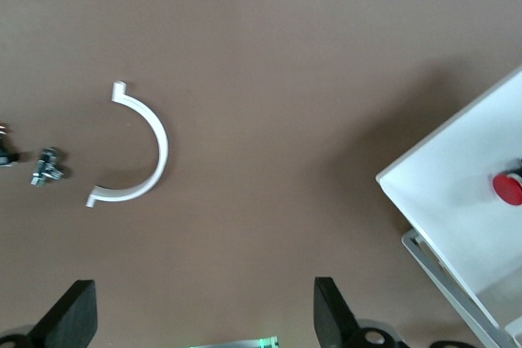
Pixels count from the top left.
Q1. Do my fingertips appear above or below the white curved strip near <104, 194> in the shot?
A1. Below

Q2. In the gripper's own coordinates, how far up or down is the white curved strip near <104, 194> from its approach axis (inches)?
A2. 1.8 down

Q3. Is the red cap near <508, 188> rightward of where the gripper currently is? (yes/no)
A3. Yes

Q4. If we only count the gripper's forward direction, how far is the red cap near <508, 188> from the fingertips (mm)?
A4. 250

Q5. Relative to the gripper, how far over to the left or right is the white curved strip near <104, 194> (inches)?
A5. 7.2 to the left

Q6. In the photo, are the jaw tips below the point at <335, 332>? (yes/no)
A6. No

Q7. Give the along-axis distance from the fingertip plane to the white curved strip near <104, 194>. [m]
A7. 0.394

